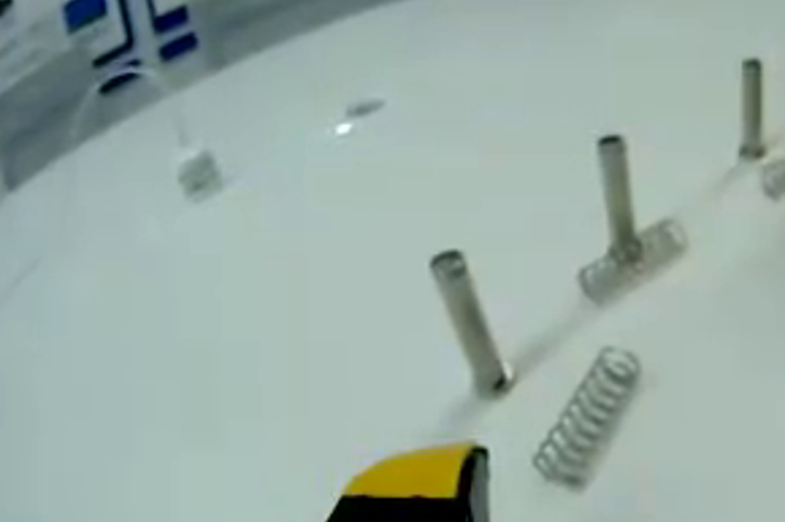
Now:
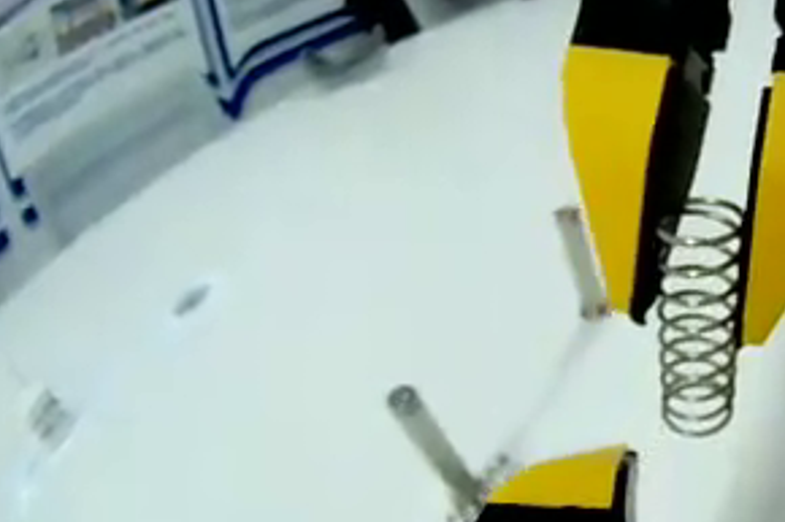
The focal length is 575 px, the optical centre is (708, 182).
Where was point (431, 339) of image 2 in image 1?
hidden
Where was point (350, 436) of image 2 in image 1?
[525, 204]
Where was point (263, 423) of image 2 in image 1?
[440, 190]
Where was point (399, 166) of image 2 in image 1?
[582, 38]
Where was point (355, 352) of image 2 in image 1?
[537, 152]
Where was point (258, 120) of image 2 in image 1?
out of view
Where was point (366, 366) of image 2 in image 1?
[547, 161]
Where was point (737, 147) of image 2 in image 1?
out of view
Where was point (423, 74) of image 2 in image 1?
out of view
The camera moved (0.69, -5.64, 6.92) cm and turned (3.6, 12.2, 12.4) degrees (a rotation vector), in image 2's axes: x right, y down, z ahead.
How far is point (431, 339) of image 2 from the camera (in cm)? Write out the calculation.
Same point in image 1: hidden, so can't triangulate
Depth by eye ≈ 26.0 cm
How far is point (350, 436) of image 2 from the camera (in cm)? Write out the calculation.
Same point in image 1: (525, 204)
Lens distortion: too large to triangulate
Depth by eye ≈ 20.2 cm
